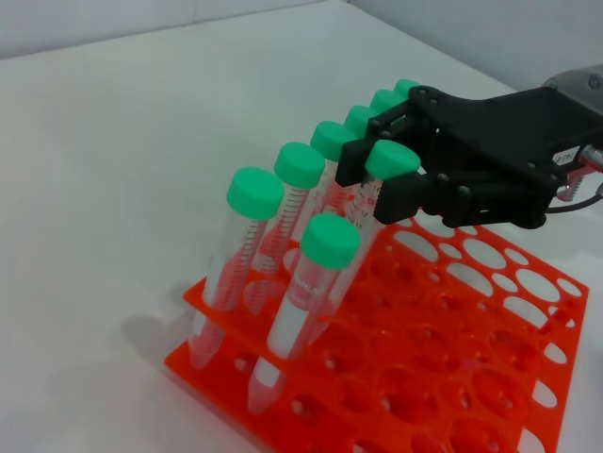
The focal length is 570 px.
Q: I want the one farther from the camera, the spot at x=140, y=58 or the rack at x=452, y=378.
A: The spot at x=140, y=58
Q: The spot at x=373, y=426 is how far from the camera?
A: 23.5 cm
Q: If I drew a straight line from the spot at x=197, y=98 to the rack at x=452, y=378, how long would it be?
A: 33.8 cm
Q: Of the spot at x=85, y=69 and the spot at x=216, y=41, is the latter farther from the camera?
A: Yep
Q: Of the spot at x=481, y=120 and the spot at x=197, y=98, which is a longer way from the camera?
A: The spot at x=197, y=98
